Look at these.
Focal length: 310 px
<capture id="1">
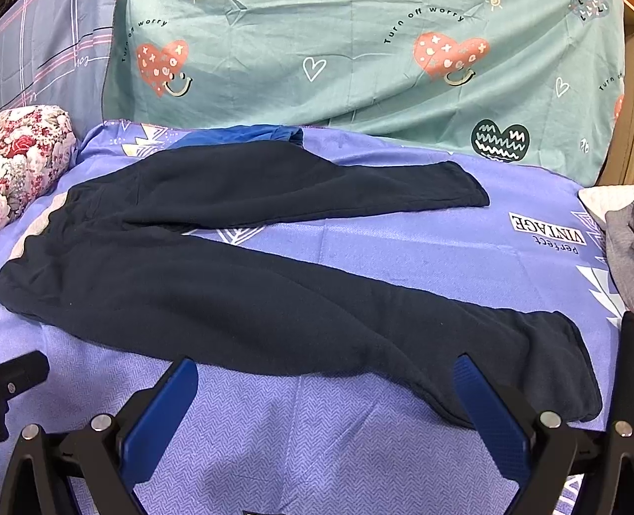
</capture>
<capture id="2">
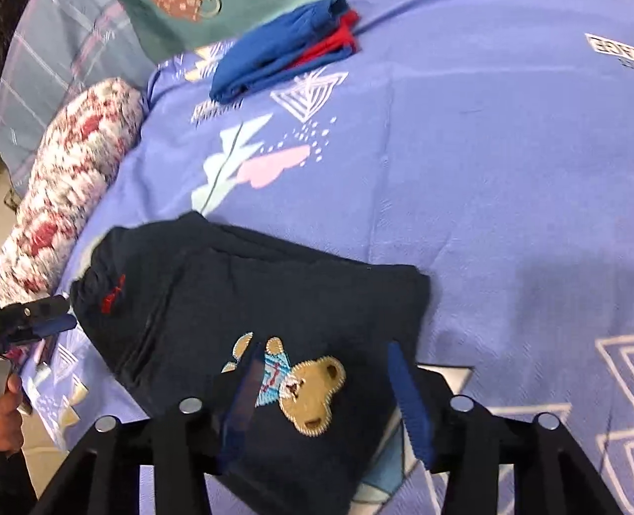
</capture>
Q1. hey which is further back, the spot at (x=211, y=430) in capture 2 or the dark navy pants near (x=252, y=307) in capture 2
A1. The dark navy pants near (x=252, y=307) in capture 2.

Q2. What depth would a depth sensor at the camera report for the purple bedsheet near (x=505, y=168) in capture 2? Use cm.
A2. 18.2 cm.

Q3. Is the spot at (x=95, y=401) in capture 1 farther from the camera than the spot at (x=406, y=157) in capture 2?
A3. No.

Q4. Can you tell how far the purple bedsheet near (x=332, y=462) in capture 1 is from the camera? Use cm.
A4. 14.4 cm.

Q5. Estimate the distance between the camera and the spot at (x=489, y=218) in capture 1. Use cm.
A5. 38.1 cm.

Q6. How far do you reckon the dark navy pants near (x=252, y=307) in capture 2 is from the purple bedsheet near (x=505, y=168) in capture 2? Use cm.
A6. 20.0 cm.

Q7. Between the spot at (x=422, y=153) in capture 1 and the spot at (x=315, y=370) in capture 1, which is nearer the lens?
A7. The spot at (x=315, y=370) in capture 1.

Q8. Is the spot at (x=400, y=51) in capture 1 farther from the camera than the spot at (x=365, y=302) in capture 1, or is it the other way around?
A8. The spot at (x=400, y=51) in capture 1.

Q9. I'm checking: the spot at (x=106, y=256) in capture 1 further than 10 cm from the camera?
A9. Yes.

